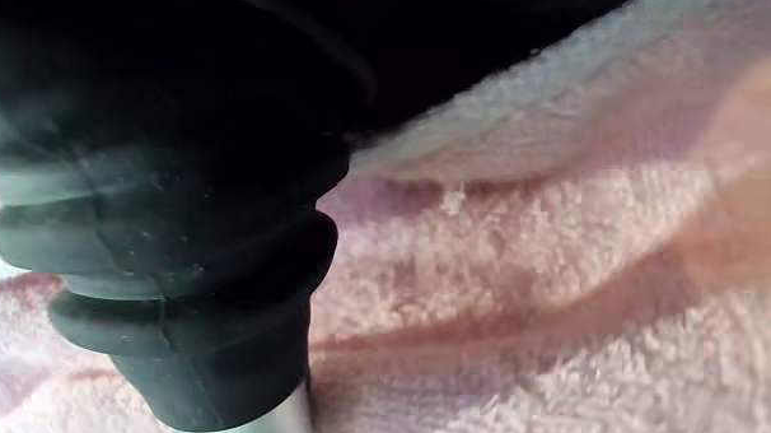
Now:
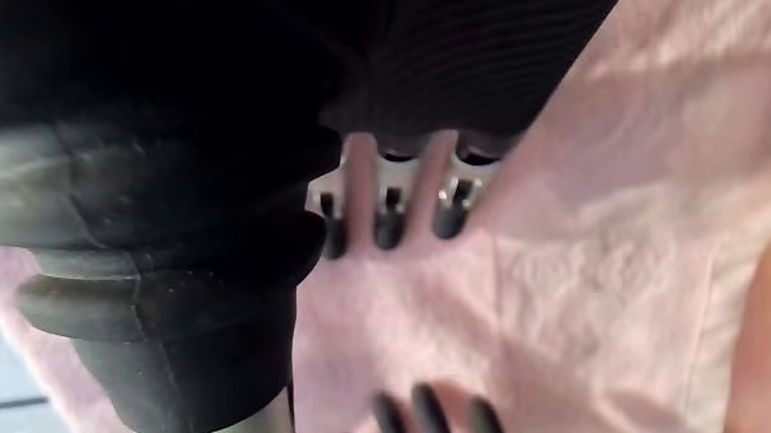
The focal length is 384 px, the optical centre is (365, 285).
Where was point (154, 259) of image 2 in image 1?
on the gripper
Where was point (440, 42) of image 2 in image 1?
on the gripper
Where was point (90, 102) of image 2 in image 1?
on the gripper
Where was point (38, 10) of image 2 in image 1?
on the gripper
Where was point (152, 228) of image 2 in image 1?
on the gripper
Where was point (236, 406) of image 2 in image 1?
on the gripper
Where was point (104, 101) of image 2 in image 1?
on the gripper
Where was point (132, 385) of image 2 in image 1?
on the gripper
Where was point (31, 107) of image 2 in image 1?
on the gripper
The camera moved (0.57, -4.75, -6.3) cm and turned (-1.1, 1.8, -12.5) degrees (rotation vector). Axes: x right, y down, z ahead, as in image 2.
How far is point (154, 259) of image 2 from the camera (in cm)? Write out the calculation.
Match in image 1: it moves with the camera, so can't triangulate
Depth ~ 6.1 cm
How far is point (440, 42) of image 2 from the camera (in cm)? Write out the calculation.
Match in image 1: it moves with the camera, so can't triangulate
Depth ~ 6.1 cm
